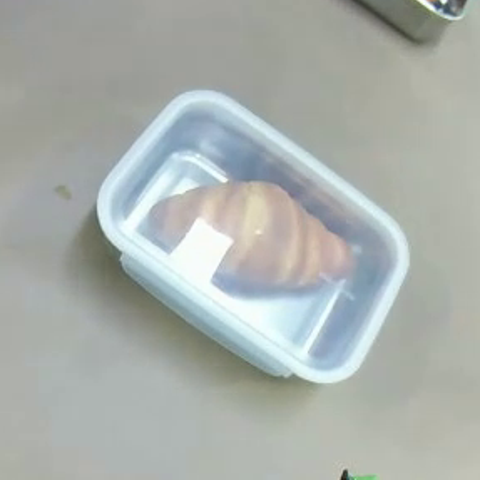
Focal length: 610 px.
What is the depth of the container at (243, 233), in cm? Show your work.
True size ≈ 19.3 cm
Edge pixels: (129, 151), (377, 331)
Size in the image = √((377 − 129)² + (331 − 151)²) = 306 px
Distance = focal length × true size / size in the image = 610 × 19.3 / 306 = 38.5 cm
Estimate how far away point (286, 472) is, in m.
0.40
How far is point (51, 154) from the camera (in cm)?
41.4
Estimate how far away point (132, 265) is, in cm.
37.4
